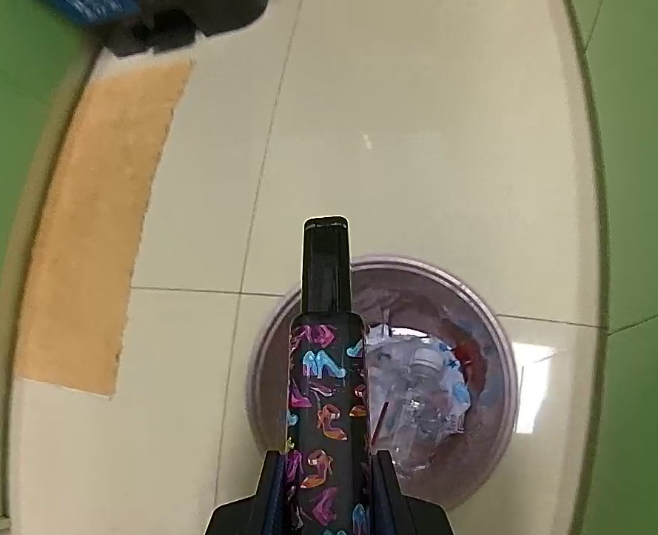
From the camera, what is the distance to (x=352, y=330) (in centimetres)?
13.0

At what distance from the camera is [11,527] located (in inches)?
24.08

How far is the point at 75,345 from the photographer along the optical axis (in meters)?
0.663

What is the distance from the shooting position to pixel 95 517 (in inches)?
22.70

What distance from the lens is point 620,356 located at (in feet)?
1.243

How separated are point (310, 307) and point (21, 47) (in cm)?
89.8

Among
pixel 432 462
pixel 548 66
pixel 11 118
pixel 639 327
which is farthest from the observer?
pixel 11 118

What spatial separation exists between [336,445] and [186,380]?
0.539 m

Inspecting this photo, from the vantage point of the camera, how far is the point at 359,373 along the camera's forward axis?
123 mm

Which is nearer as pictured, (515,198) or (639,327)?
(639,327)

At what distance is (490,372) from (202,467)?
0.412 meters

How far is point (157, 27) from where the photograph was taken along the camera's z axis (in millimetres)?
763

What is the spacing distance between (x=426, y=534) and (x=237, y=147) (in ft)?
2.183

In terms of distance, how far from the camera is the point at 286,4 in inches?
29.69

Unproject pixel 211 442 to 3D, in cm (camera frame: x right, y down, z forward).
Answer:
(-16.0, 23.0, 56.4)

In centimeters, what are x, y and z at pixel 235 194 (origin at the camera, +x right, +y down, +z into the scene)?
(-13.6, -11.0, 65.5)

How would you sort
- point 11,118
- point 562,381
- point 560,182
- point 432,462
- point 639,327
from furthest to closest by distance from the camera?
point 11,118, point 560,182, point 562,381, point 432,462, point 639,327

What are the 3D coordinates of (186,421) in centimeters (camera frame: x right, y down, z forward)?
(-19.8, 20.8, 58.0)

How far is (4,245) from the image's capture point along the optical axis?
683 millimetres

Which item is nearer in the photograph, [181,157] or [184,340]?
[184,340]

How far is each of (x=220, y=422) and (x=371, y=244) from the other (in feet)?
1.009

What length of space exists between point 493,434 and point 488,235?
0.301 metres

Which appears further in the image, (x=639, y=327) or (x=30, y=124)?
(x=30, y=124)
